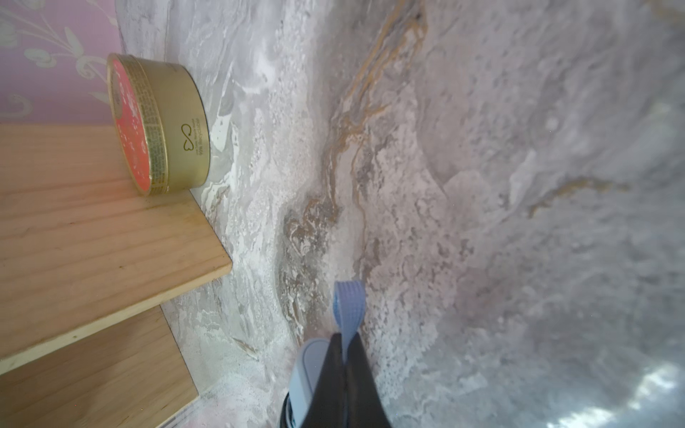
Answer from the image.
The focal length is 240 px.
- Tell me the distance from the viewpoint to pixel (492, 121). Measure in cm. Digits only.
= 7.0
- What's the distance to pixel (220, 249) from the camera position? Measure in cm. Digits only.
= 21.2
- Estimate the distance from the camera to pixel (281, 201). Measure in cm. Digits only.
= 14.5
- Which is closer to the camera if you compare pixel (240, 267) and pixel (157, 366)?
= pixel (240, 267)
